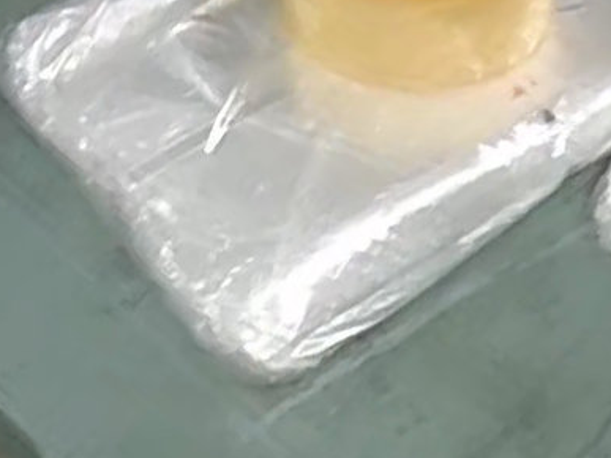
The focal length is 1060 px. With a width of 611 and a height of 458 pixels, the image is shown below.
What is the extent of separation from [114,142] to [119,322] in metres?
0.08

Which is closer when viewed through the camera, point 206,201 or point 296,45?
point 206,201

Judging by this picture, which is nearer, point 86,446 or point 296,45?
point 86,446

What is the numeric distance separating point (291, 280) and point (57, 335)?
0.10m

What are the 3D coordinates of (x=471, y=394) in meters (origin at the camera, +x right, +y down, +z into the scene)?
(0.065, 0.065, 0.423)

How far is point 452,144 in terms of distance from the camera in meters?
0.47

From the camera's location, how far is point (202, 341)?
0.42 m

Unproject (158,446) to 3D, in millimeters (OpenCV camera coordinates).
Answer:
(-57, 85, 419)

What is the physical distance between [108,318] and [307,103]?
0.422 ft

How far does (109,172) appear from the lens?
1.542 ft

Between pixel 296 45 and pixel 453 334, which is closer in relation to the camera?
pixel 453 334

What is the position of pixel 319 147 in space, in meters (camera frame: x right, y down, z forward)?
(0.006, -0.035, 0.461)

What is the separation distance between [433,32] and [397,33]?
1.7 centimetres

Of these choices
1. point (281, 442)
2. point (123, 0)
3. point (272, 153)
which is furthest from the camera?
point (123, 0)

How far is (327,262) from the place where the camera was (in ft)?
1.43

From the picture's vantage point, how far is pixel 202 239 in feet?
1.45

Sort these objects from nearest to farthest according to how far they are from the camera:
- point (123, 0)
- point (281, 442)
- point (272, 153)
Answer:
point (281, 442), point (272, 153), point (123, 0)

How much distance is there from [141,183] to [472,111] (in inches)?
5.96

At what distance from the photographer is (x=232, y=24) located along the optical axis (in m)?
0.52

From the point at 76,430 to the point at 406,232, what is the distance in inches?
6.14

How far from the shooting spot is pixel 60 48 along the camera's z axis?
508mm

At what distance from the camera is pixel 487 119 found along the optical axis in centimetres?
47.6

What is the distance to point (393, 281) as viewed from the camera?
0.44 meters
